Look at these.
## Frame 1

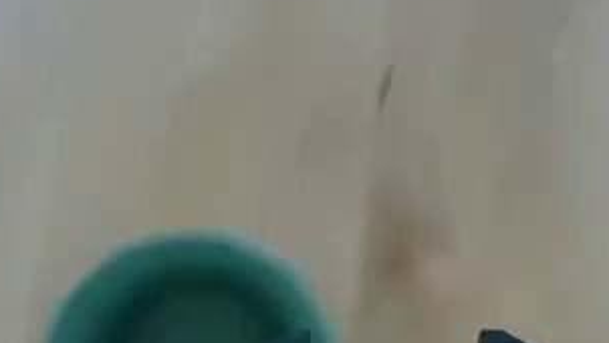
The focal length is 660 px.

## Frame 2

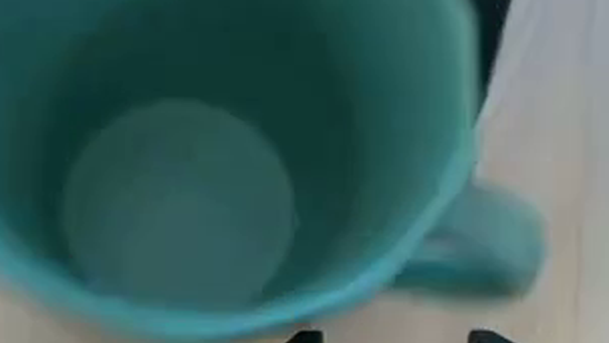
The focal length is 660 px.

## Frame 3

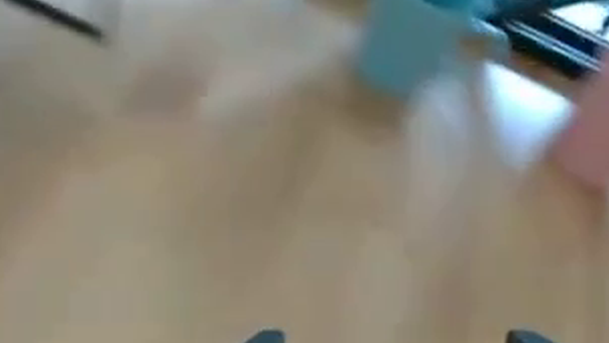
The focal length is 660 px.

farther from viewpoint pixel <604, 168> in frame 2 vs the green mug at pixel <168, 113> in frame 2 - Pixel <604, 168> in frame 2.
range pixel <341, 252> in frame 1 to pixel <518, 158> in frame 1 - 0.110 metres.
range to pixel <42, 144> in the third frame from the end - 0.300 metres.
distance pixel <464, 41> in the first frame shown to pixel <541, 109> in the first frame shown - 0.055 metres.
